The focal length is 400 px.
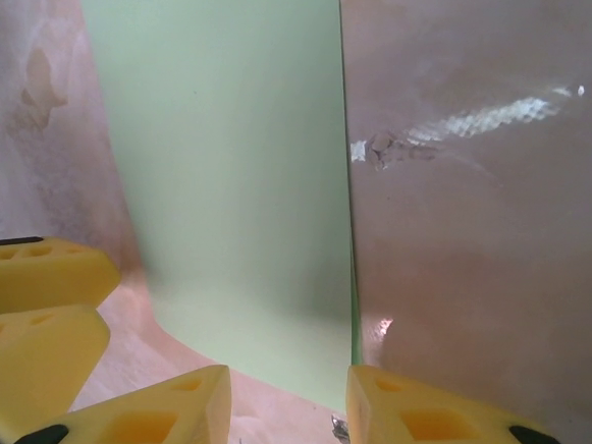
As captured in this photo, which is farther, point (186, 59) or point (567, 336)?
point (186, 59)

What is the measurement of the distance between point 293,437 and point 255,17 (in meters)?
0.119

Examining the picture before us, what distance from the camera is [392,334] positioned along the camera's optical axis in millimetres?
90

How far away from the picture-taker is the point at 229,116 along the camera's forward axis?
0.337 feet

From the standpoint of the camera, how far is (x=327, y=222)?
0.305 ft

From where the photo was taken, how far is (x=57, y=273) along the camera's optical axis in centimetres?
13.8

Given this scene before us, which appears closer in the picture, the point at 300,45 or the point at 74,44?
the point at 300,45

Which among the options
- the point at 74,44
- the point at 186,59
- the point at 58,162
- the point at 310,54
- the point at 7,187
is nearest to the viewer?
the point at 310,54

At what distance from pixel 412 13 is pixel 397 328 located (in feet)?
0.205

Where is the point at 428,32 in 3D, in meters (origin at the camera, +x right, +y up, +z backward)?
(0.022, 0.032, -0.068)

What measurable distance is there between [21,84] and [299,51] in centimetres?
15.5

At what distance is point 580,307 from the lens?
0.065 m

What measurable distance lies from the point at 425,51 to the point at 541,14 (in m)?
0.017

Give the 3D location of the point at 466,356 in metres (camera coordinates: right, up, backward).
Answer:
(0.034, -0.027, -0.080)

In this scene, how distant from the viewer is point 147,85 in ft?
0.394

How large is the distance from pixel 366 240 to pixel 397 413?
3.5cm

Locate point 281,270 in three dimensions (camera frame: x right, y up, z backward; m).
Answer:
(-0.004, -0.013, -0.107)

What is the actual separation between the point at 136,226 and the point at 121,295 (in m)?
0.045

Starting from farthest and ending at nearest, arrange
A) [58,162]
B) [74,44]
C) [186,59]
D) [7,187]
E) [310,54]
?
[7,187] > [58,162] > [74,44] > [186,59] > [310,54]

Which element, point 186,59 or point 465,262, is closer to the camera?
point 465,262

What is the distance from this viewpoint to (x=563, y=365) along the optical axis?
0.228ft

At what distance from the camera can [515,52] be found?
6.2cm

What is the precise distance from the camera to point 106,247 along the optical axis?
170mm
